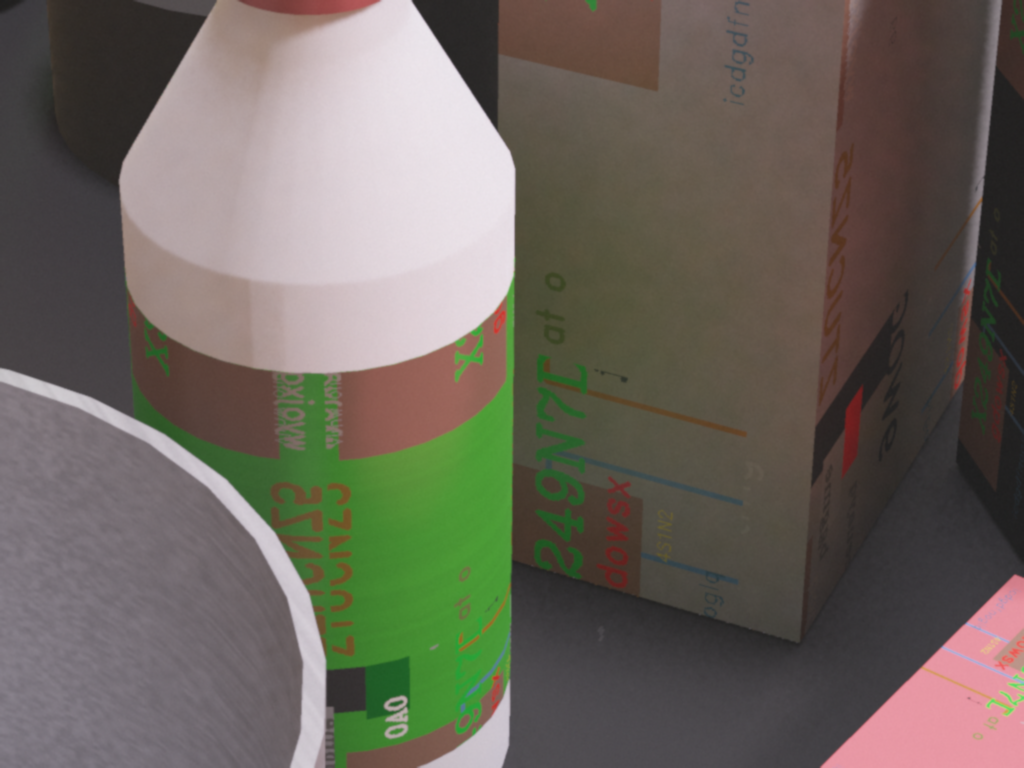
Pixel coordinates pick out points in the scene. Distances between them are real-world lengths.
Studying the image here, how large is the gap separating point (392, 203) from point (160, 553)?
0.06 meters

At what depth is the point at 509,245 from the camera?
1.781 ft

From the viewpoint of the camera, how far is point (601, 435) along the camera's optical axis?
0.62 meters

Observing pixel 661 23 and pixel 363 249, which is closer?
pixel 363 249

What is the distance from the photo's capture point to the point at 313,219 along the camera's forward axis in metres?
0.52

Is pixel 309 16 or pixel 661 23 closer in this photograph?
pixel 309 16

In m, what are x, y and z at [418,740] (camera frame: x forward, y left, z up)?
(0.574, 0.015, -0.058)

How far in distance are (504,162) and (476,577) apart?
7.0cm

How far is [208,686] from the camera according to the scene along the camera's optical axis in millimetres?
528

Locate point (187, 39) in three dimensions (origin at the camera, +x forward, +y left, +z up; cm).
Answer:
(72.1, 6.7, 7.1)

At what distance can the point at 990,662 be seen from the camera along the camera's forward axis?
0.58 meters

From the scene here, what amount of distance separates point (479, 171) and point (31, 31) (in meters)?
0.30

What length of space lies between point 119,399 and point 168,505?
0.17m

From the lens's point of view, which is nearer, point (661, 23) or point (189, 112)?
point (189, 112)

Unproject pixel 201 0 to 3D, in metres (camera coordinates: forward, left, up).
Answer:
(0.722, 0.064, 0.079)

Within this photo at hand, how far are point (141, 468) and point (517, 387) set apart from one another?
0.391 ft

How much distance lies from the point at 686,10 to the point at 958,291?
128 millimetres

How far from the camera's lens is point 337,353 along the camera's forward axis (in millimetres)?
526

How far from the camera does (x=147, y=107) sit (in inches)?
28.95

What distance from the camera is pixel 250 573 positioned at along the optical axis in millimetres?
502

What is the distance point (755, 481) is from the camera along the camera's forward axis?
2.008ft
